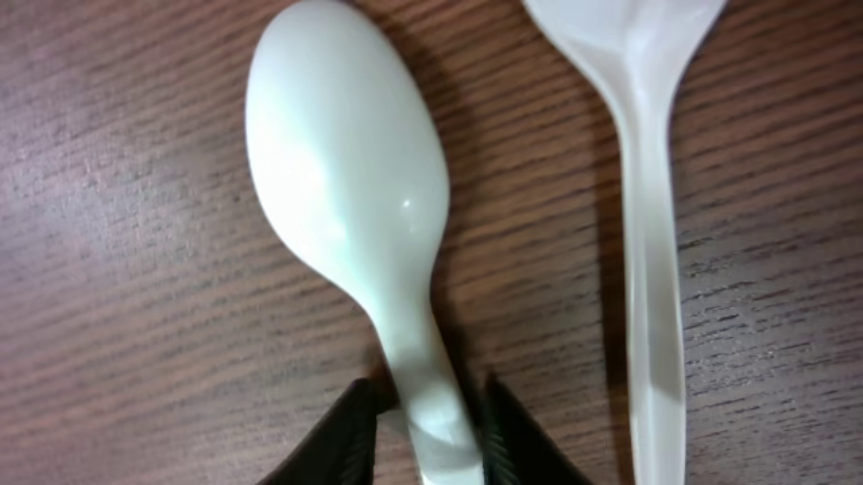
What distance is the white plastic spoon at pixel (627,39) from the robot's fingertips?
about 7.9cm

